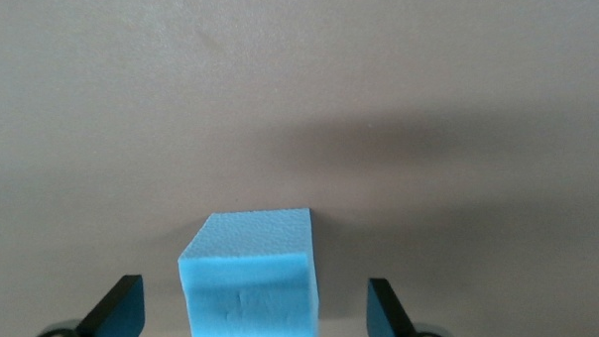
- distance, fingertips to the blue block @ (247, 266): 0.010 meters.
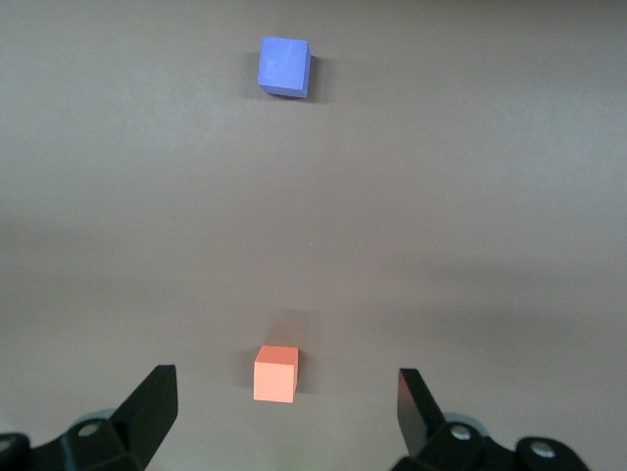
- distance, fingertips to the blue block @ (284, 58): 0.436 meters.
